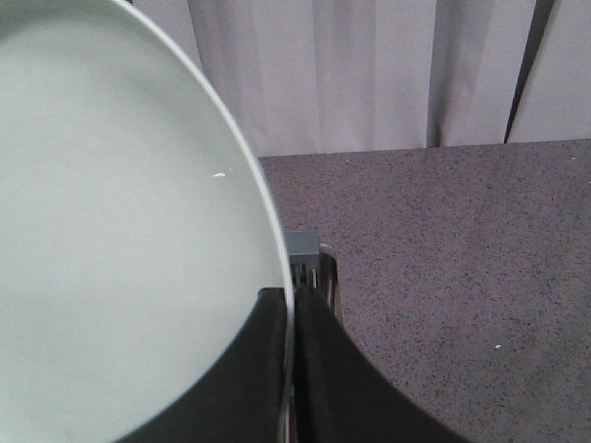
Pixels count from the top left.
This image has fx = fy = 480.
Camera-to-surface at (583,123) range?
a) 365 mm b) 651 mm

b) 651 mm

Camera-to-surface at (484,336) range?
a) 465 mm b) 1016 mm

a) 465 mm

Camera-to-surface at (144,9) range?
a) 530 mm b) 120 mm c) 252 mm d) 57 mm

a) 530 mm

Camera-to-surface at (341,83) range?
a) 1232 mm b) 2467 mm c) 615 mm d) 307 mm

c) 615 mm

